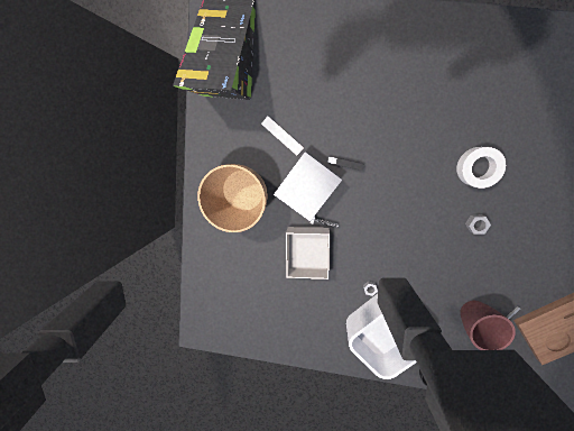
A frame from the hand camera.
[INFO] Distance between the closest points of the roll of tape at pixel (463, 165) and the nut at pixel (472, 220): 44 mm
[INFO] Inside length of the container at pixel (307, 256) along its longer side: 69 mm
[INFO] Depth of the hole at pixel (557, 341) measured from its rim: 4 mm
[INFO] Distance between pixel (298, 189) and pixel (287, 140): 75 mm
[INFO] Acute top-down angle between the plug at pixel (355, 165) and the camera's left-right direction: 12°
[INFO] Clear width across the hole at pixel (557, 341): 36 mm
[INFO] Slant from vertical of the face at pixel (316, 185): 90°
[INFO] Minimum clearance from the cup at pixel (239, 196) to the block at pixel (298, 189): 10 mm
